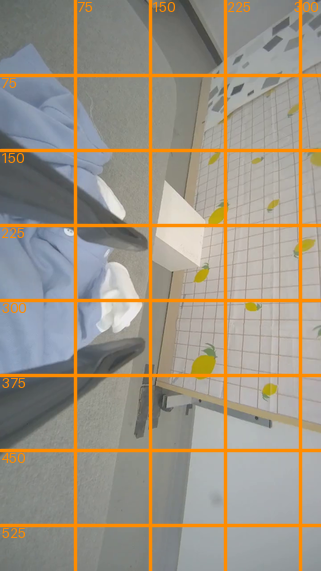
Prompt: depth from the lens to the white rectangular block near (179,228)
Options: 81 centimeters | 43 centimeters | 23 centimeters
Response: 81 centimeters

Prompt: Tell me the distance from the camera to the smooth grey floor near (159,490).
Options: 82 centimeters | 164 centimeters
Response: 82 centimeters

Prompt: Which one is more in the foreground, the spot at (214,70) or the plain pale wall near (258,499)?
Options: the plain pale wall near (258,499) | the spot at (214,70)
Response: the plain pale wall near (258,499)

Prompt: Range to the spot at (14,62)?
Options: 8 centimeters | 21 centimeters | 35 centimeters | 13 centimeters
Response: 21 centimeters

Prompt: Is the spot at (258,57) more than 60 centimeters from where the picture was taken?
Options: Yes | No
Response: Yes

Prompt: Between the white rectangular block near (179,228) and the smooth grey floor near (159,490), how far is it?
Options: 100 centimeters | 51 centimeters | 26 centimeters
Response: 100 centimeters

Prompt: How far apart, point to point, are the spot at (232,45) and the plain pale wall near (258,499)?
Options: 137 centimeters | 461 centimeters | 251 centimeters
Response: 251 centimeters

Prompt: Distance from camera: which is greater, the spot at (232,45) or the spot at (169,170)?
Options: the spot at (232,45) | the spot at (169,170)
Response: the spot at (232,45)

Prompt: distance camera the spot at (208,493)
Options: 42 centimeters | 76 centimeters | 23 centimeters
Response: 76 centimeters

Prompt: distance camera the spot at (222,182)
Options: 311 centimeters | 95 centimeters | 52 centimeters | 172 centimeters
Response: 95 centimeters

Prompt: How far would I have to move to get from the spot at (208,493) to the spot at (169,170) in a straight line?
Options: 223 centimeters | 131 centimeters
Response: 131 centimeters

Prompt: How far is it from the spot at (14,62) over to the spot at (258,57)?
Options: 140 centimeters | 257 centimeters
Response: 140 centimeters

